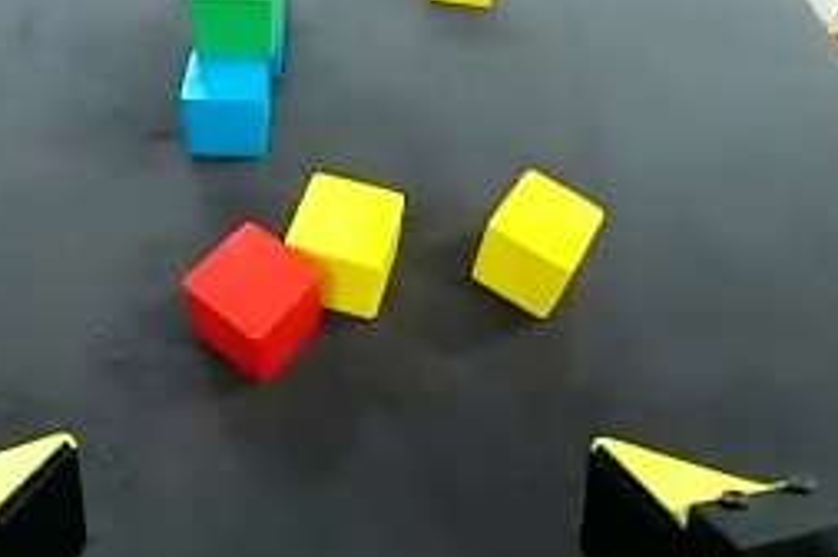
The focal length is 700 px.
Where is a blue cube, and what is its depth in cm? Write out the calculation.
Location: (226, 104)
Endpoints: (225, 61), (225, 157)
Span in pixels = 157 − 61 = 96 px
True span ≈ 3.6 cm
Distance from the camera = focal length × true span / span in pixels = 700 × 3.6 / 96 = 26.2 cm
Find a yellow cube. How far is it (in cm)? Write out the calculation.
Location: (544, 227)
Endpoints: (503, 297), (568, 189)
Span in pixels = √((568 − 503)² + (297 − 189)²) = 126 px
True span ≈ 4.1 cm
Distance from the camera = focal length × true span / span in pixels = 700 × 4.1 / 126 = 22.8 cm
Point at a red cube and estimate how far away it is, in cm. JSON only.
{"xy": [256, 296], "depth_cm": 19.6}
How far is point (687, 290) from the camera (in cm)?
23.2
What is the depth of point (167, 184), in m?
0.26
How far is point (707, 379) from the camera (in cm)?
20.8
